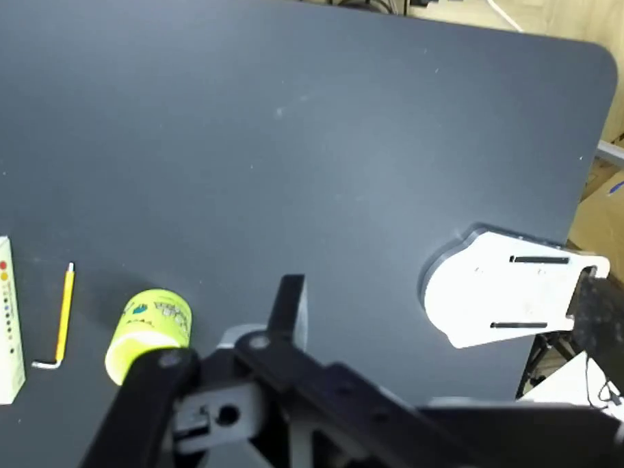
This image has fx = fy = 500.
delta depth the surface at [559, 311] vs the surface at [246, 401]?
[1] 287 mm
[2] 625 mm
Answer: 2
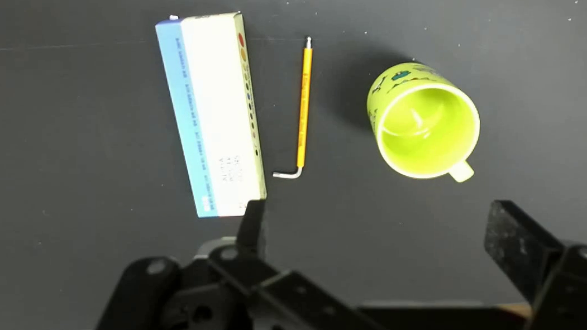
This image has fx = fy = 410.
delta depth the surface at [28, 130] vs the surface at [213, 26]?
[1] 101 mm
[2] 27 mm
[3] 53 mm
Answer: 1
